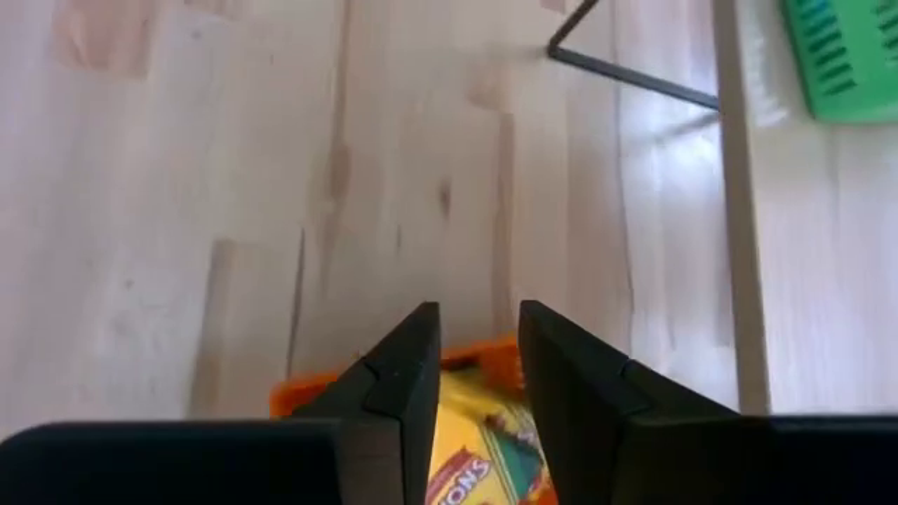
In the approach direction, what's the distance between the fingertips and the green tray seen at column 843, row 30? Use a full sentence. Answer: The remaining forward travel before the fingers are even with the green tray seen at column 843, row 30 is 10.8 cm.
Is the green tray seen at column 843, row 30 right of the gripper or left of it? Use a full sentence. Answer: With respect to the fingers, the green tray seen at column 843, row 30 is located on the right.
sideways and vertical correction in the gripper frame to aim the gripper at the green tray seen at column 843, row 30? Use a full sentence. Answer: To center the green tray seen at column 843, row 30 on the tool axis, the gripper moves 15.0 cm to the right and 7.6 cm up.
